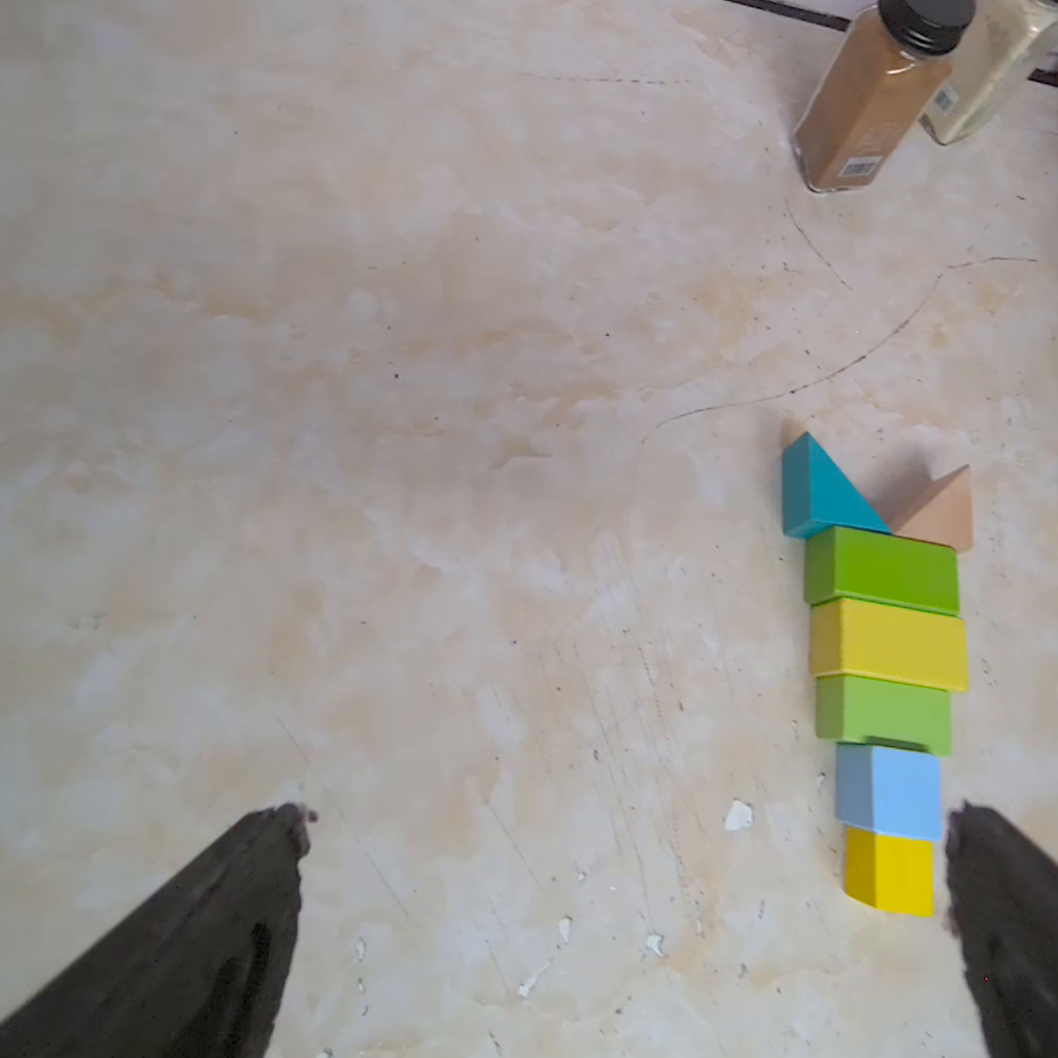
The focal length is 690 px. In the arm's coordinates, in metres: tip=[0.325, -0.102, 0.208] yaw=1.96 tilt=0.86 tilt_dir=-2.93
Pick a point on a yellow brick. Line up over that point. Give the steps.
Yellow brick: at (889, 643)
Where the gripper would land: (514, 787)
Gap right in the image: about 0.155 m
Gap up in the image: about 0.052 m
Image right, in the arm's axes = (cos(yaw), sin(yaw)) = (cos(1.96), sin(1.96)) = (-0.379, 0.925)
Image up, in the arm's axes = (-sin(yaw), cos(yaw)) = (-0.925, -0.379)
Move = gap right * image right + gap up * image up = 0.155 * (-0.379, 0.925) + 0.052 * (-0.925, -0.379) = (-0.107, 0.124) m
New position = tip + move = (0.325, -0.102) + (-0.107, 0.124) = (0.218, 0.022) m
Distance to move = sqrt((-0.107)^2 + 0.124^2) = 0.164 m
Lined up before moving (within 0.02 m)? 0.164 >= 0.02, so no
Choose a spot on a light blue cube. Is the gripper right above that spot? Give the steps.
Light blue cube: at (889, 787)
Where the gripper would land: (514, 787)
Gap right in the image: about 0.146 m
Gap up in the image: about -0.002 m
Image right, in the arm's axes = (cos(yaw), sin(yaw)) = (cos(1.96), sin(1.96)) = (-0.379, 0.925)
Image up, in the arm's axes = (-sin(yaw), cos(yaw)) = (-0.925, -0.379)
Move = gap right * image right + gap up * image up = 0.146 * (-0.379, 0.925) + (-0.002) * (-0.925, -0.379) = (-0.053, 0.136) m
New position = tip + move = (0.325, -0.102) + (-0.053, 0.136) = (0.272, 0.034) m
Distance to move = sqrt((-0.053)^2 + 0.136^2) = 0.146 m
Lined up (within 0.02 m)? 0.146 >= 0.02, so no
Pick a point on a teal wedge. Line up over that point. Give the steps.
Teal wedge: at (817, 493)
Where the gripper would land: (514, 787)
Gap right in the image: about 0.128 m
Gap up in the image: about 0.113 m
Image right, in the arm's axes = (cos(yaw), sin(yaw)) = (cos(1.96), sin(1.96)) = (-0.379, 0.925)
Image up, in the arm's axes = (-sin(yaw), cos(yaw)) = (-0.925, -0.379)
Move = gap right * image right + gap up * image up = 0.128 * (-0.379, 0.925) + 0.113 * (-0.925, -0.379) = (-0.153, 0.076) m
New position = tip + move = (0.325, -0.102) + (-0.153, 0.076) = (0.172, -0.026) m
Distance to move = sqrt((-0.153)^2 + 0.076^2) = 0.171 m
Lined up before moving (within 0.02 m)? 0.171 >= 0.02, so no
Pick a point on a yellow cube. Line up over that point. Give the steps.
Yellow cube: at (889, 869)
Where the gripper would land: (514, 787)
Gap right in the image: about 0.145 m
Gap up in the image: about -0.029 m
Image right, in the arm's axes = (cos(yaw), sin(yaw)) = (cos(1.96), sin(1.96)) = (-0.379, 0.925)
Image up, in the arm's axes = (-sin(yaw), cos(yaw)) = (-0.925, -0.379)
Move = gap right * image right + gap up * image up = 0.145 * (-0.379, 0.925) + (-0.029) * (-0.925, -0.379) = (-0.028, 0.145) m
New position = tip + move = (0.325, -0.102) + (-0.028, 0.145) = (0.297, 0.043) m
Distance to move = sqrt((-0.028)^2 + 0.145^2) = 0.148 m
Lined up before moving (within 0.02 m)? 0.148 >= 0.02, so no
